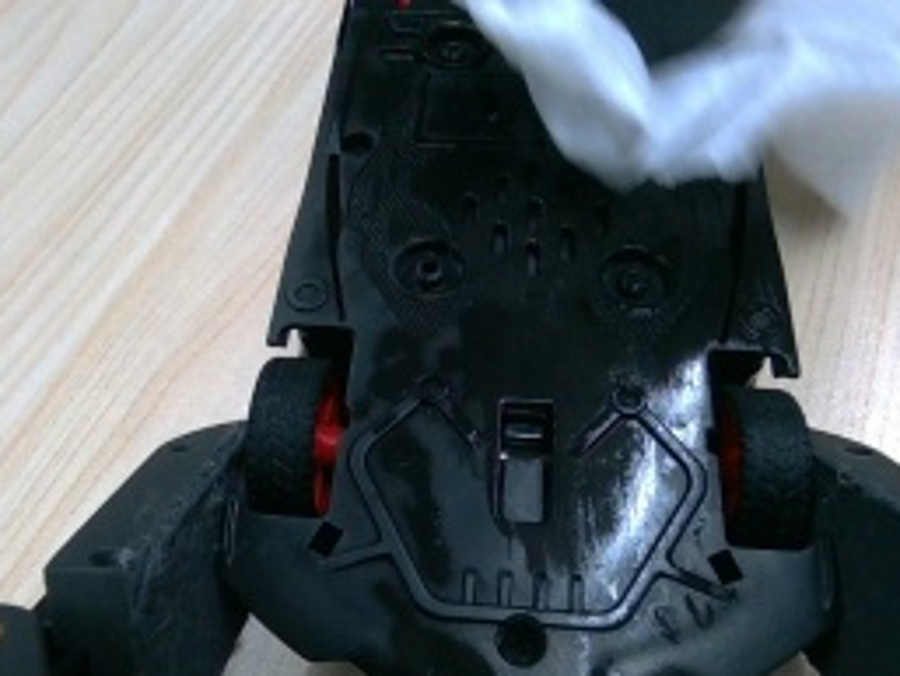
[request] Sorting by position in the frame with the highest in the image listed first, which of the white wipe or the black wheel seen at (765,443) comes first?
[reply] The white wipe
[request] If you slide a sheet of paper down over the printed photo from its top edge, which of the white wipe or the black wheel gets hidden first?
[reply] The white wipe
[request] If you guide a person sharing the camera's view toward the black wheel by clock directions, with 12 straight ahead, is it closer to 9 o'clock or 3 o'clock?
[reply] 3 o'clock
